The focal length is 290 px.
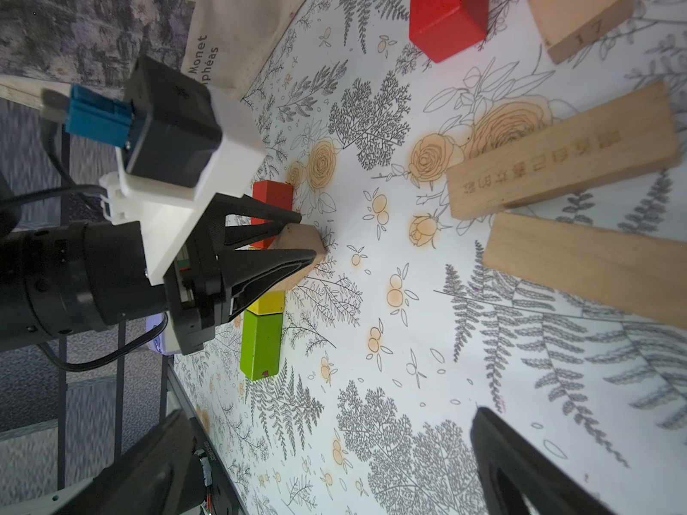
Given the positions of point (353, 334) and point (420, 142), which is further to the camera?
point (353, 334)

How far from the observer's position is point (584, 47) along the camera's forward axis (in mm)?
126

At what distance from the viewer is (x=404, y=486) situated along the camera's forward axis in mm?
185

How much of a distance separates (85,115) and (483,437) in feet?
0.53

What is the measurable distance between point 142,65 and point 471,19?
145mm

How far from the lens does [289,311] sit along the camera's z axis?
284mm

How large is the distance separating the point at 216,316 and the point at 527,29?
0.21 m

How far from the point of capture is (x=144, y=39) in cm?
25.9

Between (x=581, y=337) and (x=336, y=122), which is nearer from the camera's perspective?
(x=581, y=337)

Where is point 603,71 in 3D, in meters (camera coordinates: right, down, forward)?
(0.103, -0.069, 0.121)

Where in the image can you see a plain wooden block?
(302, 242)

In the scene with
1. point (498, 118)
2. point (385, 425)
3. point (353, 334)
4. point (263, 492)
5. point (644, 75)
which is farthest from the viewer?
point (263, 492)

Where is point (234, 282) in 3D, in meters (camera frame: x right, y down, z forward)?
(-0.064, 0.014, 0.165)

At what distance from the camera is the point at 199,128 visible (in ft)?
0.33

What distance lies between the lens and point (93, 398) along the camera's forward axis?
568 mm

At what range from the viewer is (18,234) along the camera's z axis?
0.14 metres

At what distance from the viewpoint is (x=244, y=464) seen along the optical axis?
0.35 metres
